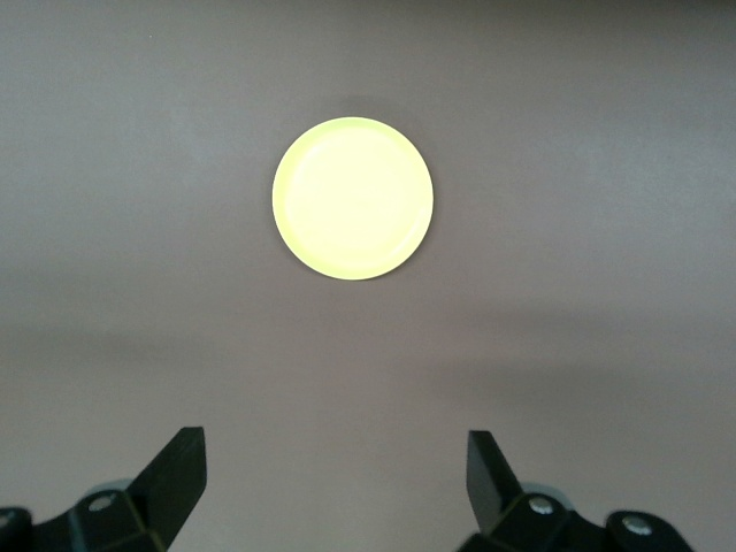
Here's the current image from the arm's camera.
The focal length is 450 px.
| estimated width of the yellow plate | 18.7 cm. |
